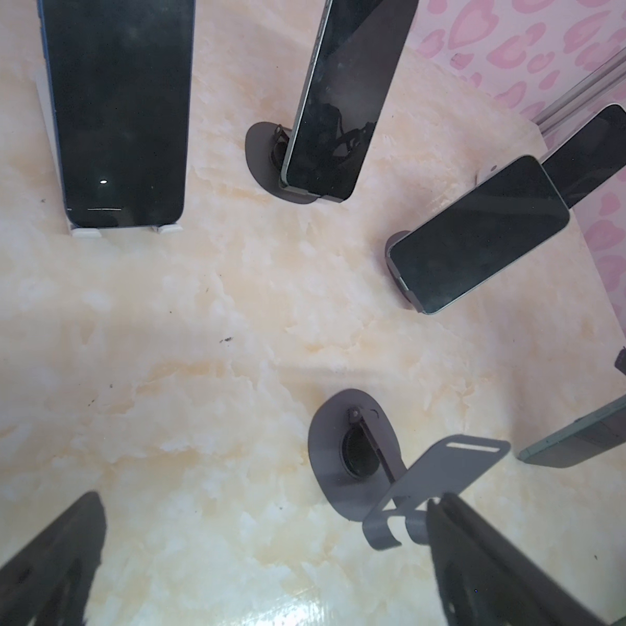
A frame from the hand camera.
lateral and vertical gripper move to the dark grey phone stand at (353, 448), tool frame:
right 2.6 inches; down 4.3 inches
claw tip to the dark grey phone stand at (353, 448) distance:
7.1 inches
